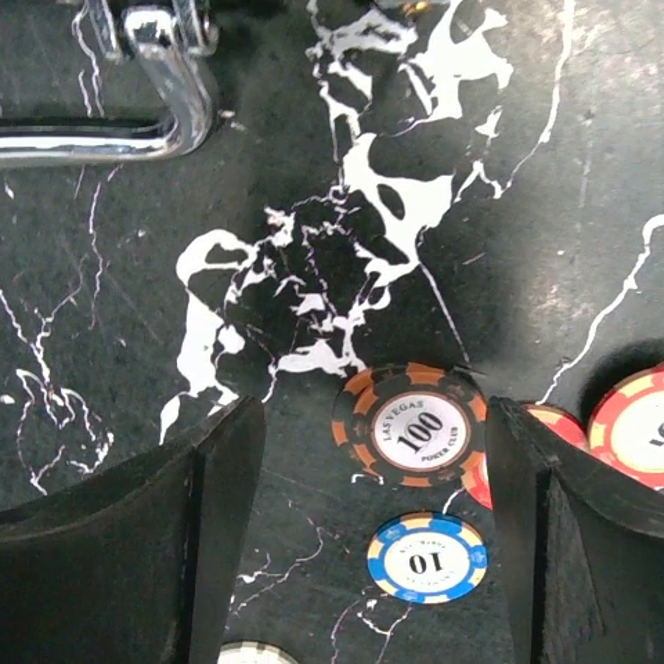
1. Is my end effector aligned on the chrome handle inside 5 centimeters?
No
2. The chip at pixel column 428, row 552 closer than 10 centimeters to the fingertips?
Yes
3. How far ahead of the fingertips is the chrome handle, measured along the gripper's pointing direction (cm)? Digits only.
3.7
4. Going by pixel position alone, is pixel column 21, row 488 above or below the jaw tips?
Below
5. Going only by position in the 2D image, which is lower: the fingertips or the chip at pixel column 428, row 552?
The chip at pixel column 428, row 552
